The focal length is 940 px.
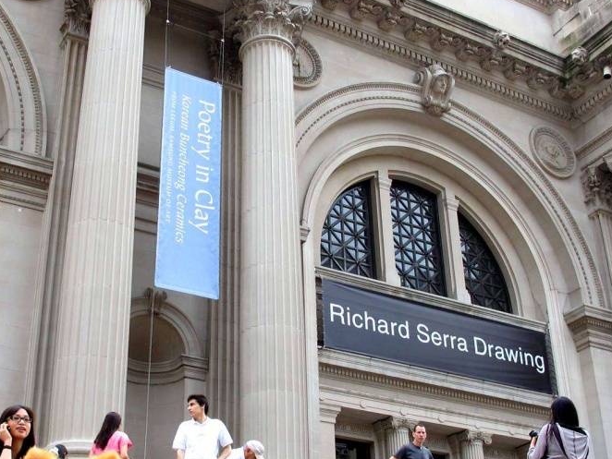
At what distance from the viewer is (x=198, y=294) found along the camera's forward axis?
47.0 ft

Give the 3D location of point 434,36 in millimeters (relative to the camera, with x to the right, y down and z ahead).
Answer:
(2972, -4497, 22510)

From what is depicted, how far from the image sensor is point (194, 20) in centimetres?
1895

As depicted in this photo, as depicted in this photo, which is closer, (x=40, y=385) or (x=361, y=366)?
(x=40, y=385)

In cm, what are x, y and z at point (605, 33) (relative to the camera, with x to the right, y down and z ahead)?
(706, -462, 2307)

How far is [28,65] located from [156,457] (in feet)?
24.1

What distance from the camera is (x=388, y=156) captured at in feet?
71.9

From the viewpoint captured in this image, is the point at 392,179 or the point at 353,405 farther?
the point at 392,179

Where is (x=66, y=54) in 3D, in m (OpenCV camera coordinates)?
(-4.37, -3.17, 17.09)

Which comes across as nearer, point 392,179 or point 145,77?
point 145,77

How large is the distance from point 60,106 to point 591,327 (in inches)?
501

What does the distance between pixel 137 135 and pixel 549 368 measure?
36.9 ft

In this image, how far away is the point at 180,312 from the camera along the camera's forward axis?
16.6m

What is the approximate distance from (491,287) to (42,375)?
38.5 ft

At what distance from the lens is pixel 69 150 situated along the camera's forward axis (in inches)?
636

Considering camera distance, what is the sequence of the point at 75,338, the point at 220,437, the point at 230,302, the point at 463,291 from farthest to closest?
the point at 463,291, the point at 230,302, the point at 75,338, the point at 220,437

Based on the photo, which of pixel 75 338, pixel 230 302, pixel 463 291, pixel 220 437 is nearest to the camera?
pixel 220 437

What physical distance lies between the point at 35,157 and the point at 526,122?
12949 millimetres

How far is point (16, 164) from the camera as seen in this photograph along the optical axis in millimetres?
15534

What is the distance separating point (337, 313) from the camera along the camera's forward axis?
60.9 ft

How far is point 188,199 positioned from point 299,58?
638 cm

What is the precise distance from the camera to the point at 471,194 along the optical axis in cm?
2296

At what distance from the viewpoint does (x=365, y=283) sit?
1929 cm
